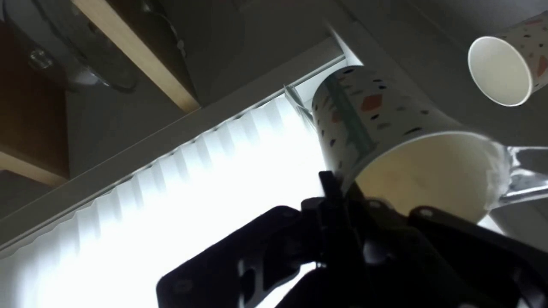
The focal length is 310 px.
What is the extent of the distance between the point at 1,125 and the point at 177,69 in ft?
1.17

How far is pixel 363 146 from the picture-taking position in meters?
0.14

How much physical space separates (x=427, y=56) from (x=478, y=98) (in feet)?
0.39

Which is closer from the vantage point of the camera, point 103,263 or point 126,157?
point 103,263

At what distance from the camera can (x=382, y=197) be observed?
0.20m

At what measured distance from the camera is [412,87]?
0.56 m

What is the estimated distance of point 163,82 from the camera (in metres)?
0.60

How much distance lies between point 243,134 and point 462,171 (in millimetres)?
514

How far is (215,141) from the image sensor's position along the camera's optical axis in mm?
663

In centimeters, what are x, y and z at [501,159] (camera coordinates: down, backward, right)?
(0.2, -14.8, 10.6)

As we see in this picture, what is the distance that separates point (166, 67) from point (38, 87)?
1.397ft

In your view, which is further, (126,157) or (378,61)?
(126,157)

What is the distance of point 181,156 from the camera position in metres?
0.67

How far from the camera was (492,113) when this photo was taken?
0.50m

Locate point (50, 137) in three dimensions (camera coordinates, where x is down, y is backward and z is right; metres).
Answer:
(-0.042, -0.726, -0.522)

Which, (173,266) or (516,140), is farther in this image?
(173,266)

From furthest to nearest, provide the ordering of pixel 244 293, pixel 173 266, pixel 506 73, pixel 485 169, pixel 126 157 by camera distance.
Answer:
pixel 126 157 > pixel 173 266 > pixel 506 73 > pixel 485 169 > pixel 244 293

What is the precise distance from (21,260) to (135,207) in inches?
11.63

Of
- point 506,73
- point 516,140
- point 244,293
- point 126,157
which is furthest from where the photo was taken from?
point 126,157

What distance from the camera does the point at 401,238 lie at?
97 mm

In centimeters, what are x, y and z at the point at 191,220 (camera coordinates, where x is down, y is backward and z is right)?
(13.0, -62.1, -16.9)

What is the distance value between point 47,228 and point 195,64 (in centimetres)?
49.9

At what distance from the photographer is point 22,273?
68.1 cm
